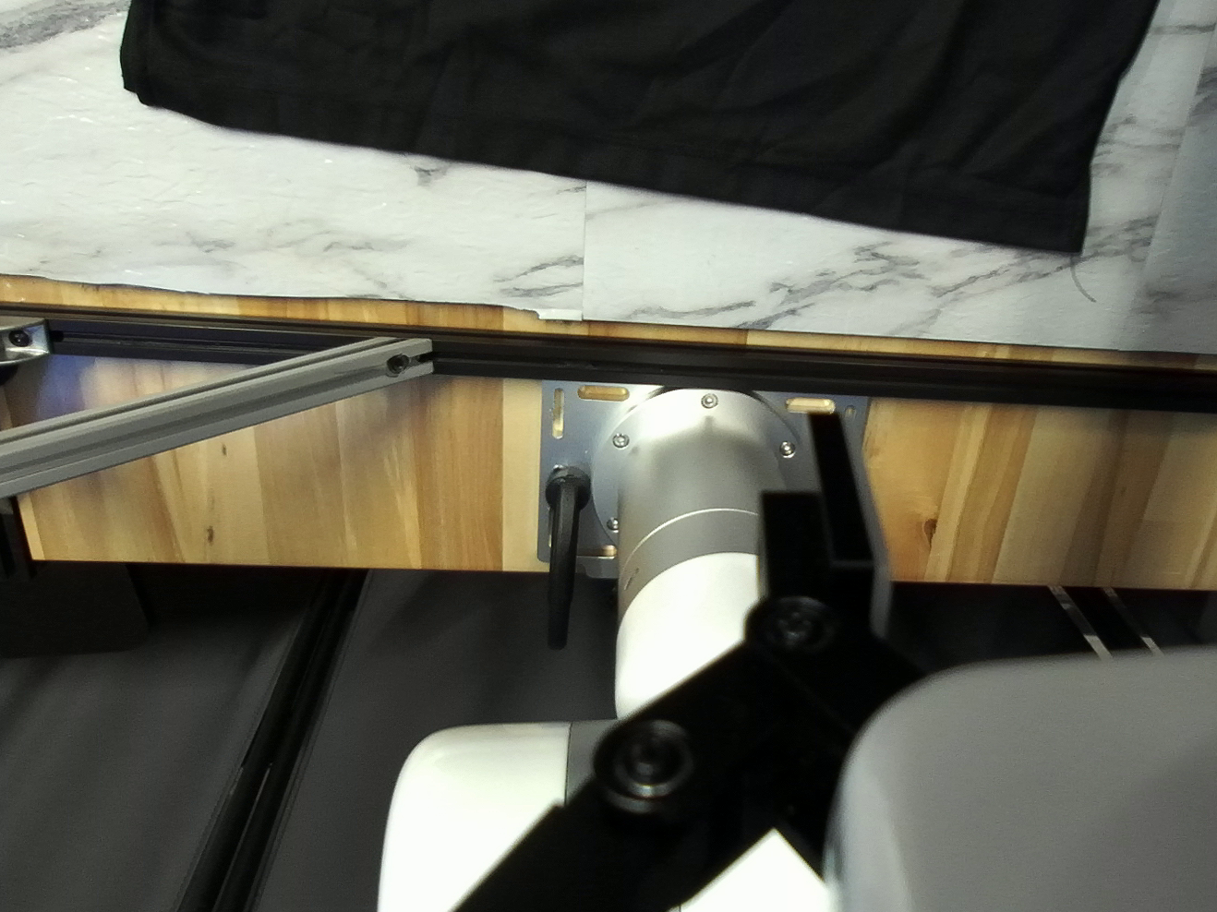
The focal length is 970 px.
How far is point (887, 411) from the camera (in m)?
0.572
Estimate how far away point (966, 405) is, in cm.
57.4
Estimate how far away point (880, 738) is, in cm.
7.7
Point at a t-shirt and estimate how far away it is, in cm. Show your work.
Pixel: (860, 75)
Edges: (129, 89), (1114, 89)
Span in pixels = 1114 - 129 = 985 px
Physical span: about 47.1 cm
Distance from the camera = focal length * physical span / span in pixels = 970 * 47.1 / 985 = 46.4 cm
